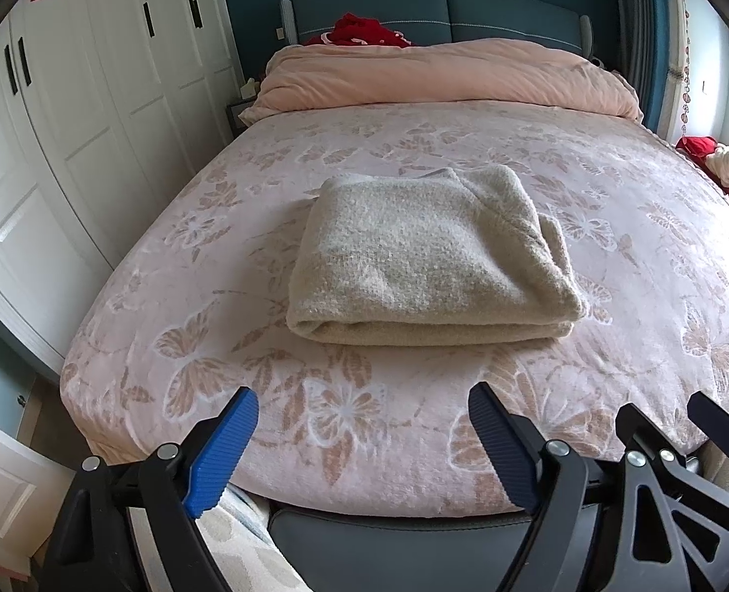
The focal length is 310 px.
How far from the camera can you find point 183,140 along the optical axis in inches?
44.56

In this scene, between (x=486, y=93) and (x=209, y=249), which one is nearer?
(x=209, y=249)

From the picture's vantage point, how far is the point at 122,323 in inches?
11.78

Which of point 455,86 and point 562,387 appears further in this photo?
point 455,86

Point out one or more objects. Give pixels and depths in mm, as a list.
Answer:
- rolled pink duvet [443, 75]: 779 mm
- pink butterfly-patterned bed cover [363, 417]: 216 mm
- beige knit garment [428, 259]: 234 mm

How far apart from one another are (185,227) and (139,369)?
0.263 meters

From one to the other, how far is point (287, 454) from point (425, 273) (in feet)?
0.566

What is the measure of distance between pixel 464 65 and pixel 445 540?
1171 mm

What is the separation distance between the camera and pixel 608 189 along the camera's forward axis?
1.372 feet

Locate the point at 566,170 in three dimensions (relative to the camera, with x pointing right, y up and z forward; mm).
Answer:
(395, 250, 466)

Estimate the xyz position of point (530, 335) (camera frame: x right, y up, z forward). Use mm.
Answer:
(140, -32, 230)

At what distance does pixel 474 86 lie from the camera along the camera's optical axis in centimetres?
79.7

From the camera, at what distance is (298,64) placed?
868 mm

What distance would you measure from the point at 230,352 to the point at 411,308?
16.8 cm

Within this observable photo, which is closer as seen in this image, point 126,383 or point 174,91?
point 126,383

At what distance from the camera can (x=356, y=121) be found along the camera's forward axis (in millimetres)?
704

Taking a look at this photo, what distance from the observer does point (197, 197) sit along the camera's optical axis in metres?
0.499

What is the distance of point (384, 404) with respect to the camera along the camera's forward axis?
0.724ft
